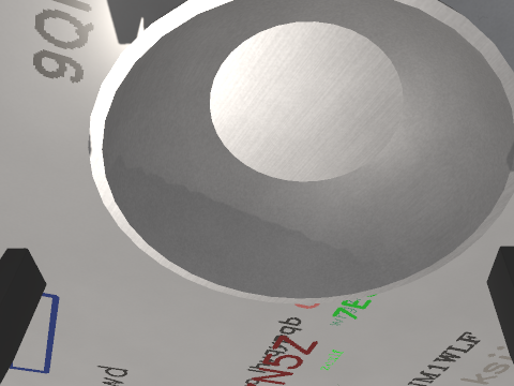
The distance separating the bowl at (307, 144) from the fingertips is 2in.
Moving straight along its axis, the tool tip reaches the level of the point at (9, 67) after 2in.
The gap from the gripper tips to the point at (500, 33) is around 3in.
